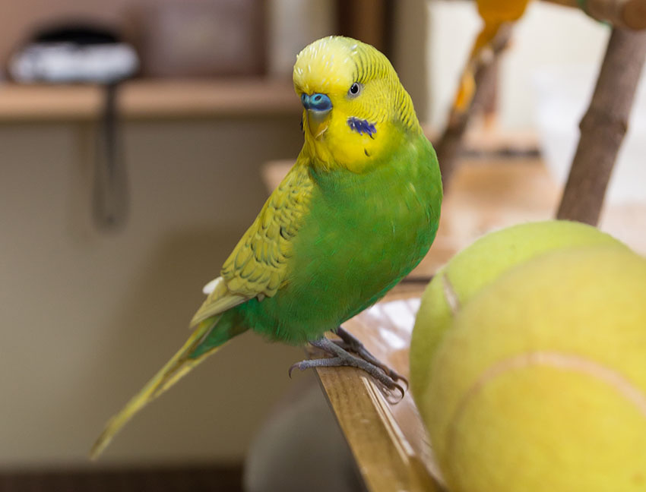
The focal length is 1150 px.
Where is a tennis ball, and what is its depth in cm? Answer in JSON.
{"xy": [482, 275], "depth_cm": 30.9}
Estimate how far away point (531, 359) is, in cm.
26.5
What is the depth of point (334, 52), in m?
0.30
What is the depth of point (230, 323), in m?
0.39
